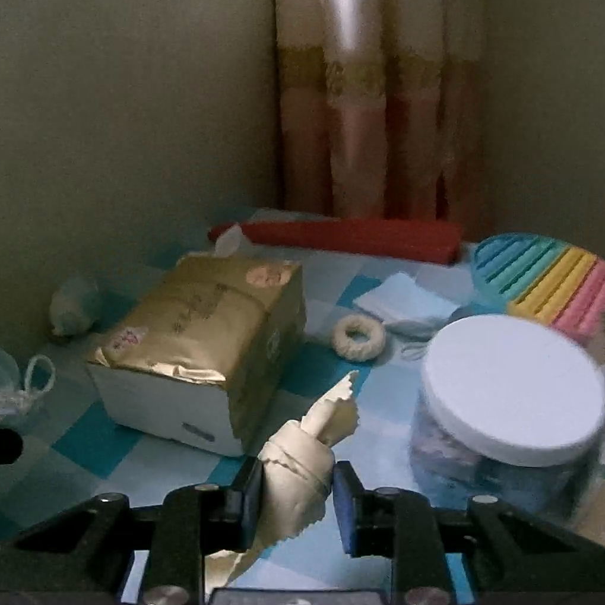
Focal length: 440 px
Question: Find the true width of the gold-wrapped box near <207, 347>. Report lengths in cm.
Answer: 10.3 centimetres or so.

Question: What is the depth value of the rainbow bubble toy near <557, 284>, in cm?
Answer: It's 37.2 centimetres away.

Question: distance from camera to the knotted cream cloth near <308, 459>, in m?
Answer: Approximately 0.146 metres.

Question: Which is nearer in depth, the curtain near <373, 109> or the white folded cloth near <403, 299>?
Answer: The white folded cloth is nearer.

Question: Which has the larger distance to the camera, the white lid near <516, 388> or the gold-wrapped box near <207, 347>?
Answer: The farther one is the gold-wrapped box.

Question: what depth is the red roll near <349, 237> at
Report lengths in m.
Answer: Depth: 0.438 metres.

